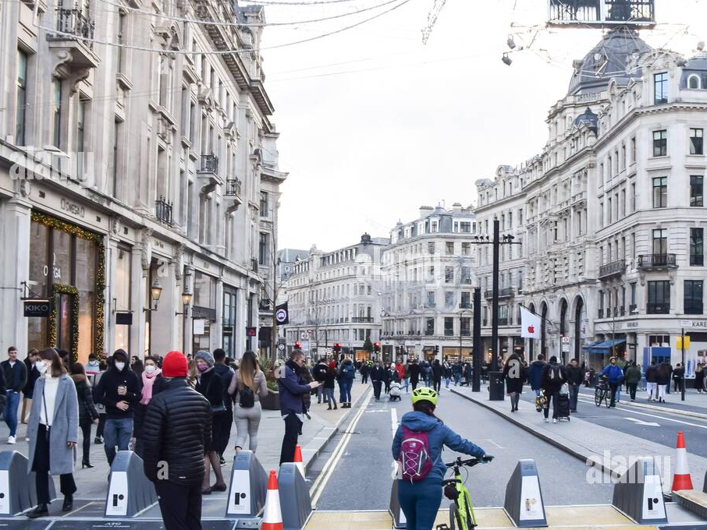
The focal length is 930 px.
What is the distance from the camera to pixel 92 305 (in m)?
27.5

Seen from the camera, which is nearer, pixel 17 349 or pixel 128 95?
pixel 17 349

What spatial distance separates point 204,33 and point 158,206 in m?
11.8

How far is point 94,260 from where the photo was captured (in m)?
27.7

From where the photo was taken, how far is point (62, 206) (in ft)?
79.4

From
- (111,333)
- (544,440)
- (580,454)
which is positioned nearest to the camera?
(580,454)

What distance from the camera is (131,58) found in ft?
101

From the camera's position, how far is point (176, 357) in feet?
24.2

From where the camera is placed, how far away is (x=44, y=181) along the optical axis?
22422 mm

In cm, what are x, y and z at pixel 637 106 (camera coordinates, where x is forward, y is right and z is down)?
(5921, 1829, -1021)

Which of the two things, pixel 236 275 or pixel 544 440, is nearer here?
pixel 544 440

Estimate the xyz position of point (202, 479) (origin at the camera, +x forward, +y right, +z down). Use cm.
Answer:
(717, -117, 167)

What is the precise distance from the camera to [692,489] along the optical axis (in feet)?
36.7

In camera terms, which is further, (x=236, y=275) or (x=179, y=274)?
(x=236, y=275)

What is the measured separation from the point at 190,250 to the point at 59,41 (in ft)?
51.6

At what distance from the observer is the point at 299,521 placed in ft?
32.3

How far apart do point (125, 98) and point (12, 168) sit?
10343 millimetres

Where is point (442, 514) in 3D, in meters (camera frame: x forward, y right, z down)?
(10.64, 1.03, 2.90)

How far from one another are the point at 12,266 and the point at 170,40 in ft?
54.3

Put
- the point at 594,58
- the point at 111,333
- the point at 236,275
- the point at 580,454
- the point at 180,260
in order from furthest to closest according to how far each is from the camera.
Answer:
1. the point at 236,275
2. the point at 180,260
3. the point at 111,333
4. the point at 580,454
5. the point at 594,58

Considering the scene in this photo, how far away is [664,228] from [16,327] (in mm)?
46243

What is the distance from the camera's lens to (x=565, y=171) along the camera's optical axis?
78.7 meters

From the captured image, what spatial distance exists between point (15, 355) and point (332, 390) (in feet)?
47.4
